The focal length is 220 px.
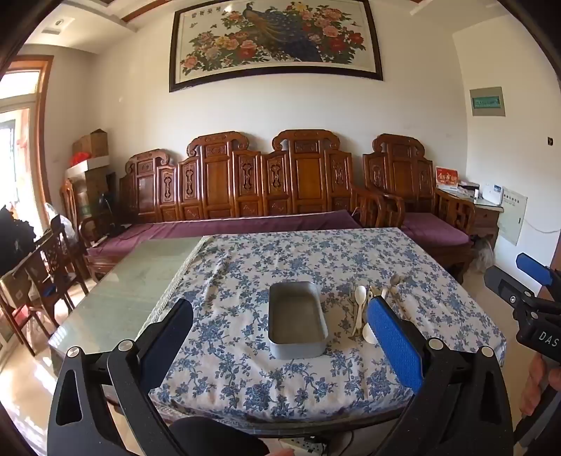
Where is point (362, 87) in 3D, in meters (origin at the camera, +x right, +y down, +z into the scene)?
(0.671, -1.243, 1.356)

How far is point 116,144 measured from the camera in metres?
1.531

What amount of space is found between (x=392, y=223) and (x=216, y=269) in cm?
104.4

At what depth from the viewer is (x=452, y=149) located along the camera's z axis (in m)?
1.464

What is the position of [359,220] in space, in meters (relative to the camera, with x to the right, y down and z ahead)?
(0.544, -0.123, 1.416)

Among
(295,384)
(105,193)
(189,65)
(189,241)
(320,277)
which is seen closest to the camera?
(295,384)

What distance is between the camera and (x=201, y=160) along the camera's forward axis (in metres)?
1.584

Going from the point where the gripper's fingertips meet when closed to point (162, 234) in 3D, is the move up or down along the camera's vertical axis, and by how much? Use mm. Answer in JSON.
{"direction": "up", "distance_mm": 65}

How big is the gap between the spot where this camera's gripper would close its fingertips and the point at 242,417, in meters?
0.339

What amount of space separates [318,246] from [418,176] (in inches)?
52.92

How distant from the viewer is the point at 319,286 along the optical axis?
2.065ft

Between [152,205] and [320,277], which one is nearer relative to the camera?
[320,277]

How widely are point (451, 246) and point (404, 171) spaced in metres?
0.770

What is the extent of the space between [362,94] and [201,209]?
64.40 inches

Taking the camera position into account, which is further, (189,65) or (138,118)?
(138,118)

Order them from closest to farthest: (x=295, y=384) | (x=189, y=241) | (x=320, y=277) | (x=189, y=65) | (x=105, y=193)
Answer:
(x=295, y=384), (x=320, y=277), (x=189, y=241), (x=189, y=65), (x=105, y=193)

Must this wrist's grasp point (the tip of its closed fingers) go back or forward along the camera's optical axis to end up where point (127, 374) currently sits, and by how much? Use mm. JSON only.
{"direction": "back", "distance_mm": 81}

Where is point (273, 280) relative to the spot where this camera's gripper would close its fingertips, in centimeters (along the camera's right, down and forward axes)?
(-2.1, 9.6, 54.3)

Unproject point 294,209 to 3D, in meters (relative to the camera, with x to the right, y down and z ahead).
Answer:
(0.110, -0.219, 1.634)

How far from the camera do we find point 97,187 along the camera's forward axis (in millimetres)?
1411

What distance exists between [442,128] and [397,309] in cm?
194.9

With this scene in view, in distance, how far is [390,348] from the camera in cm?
8.5

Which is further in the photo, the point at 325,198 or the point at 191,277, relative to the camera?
the point at 325,198

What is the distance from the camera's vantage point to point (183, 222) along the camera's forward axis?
1.602 metres

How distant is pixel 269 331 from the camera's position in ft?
1.362

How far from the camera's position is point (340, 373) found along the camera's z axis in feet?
1.166

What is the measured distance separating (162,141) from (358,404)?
6.839 ft
